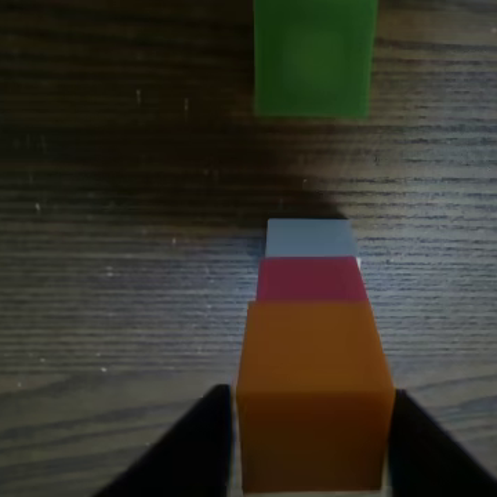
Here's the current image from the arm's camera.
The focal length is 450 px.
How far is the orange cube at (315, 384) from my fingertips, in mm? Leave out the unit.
22
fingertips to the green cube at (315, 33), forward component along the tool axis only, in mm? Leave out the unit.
37
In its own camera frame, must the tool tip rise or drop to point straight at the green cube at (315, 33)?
up
